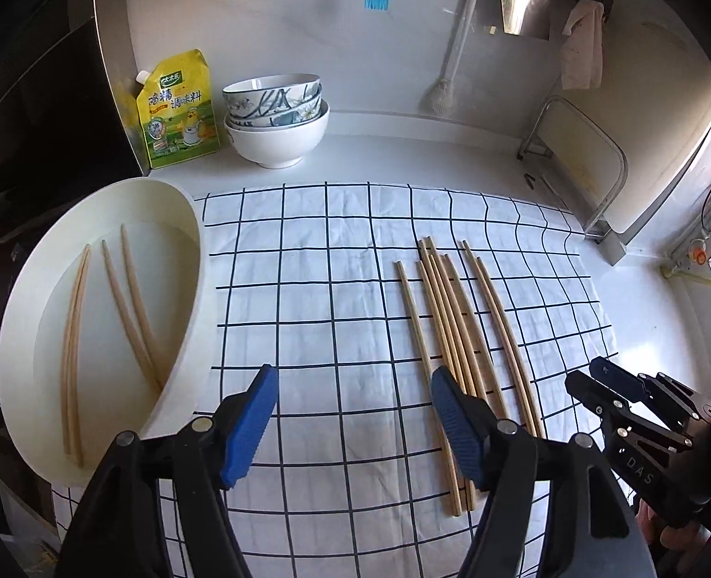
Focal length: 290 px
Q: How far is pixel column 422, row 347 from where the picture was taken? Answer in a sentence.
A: Pixel column 422, row 347 has a depth from the camera of 24 cm.
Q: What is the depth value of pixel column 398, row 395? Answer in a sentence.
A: Pixel column 398, row 395 sits 22 cm from the camera.
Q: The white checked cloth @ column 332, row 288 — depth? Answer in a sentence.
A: The distance from the camera to the white checked cloth @ column 332, row 288 is 26 cm.
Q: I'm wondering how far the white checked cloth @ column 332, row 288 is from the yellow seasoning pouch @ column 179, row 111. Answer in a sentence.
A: The Euclidean distance from the yellow seasoning pouch @ column 179, row 111 to the white checked cloth @ column 332, row 288 measures 36 cm.
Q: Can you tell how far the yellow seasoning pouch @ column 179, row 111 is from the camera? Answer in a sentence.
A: From where the picture was taken, the yellow seasoning pouch @ column 179, row 111 is about 30 cm away.
